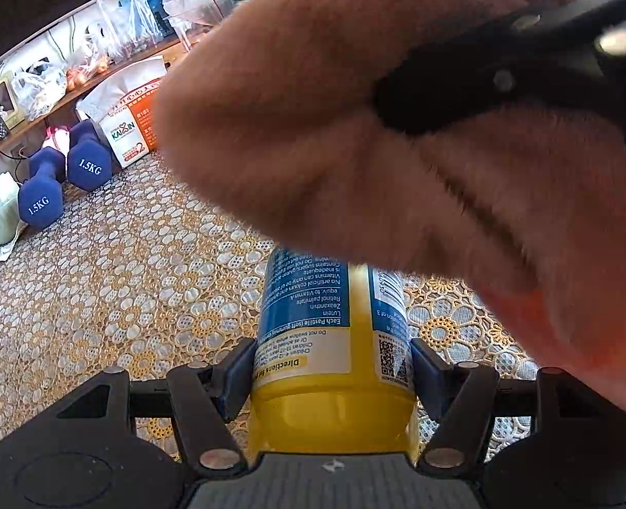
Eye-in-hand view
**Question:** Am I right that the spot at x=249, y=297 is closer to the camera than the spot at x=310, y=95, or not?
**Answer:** no

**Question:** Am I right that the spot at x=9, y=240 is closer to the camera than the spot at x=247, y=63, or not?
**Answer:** no

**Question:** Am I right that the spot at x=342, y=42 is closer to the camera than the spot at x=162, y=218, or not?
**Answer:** yes

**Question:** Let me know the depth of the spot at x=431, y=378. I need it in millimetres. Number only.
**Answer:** 105

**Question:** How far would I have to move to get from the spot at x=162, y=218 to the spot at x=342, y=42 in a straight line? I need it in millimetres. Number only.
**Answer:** 279

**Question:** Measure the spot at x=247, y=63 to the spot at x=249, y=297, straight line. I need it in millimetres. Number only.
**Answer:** 163

